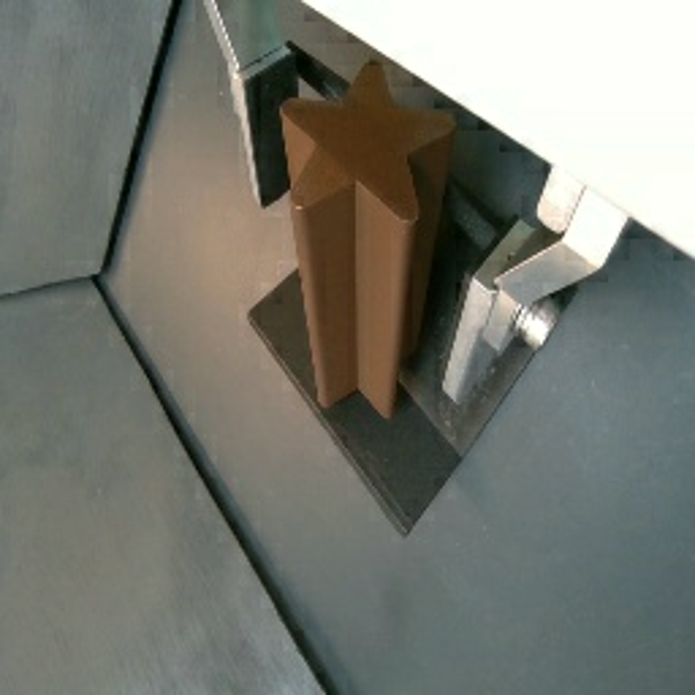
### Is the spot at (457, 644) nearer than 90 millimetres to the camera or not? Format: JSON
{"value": false}

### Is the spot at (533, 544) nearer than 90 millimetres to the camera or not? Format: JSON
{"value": false}

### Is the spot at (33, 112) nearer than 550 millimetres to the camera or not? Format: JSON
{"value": true}

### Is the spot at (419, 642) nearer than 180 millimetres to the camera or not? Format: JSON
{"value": false}

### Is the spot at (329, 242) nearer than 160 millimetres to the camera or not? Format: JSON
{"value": true}

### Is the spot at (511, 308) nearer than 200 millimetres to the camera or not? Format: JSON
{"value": true}

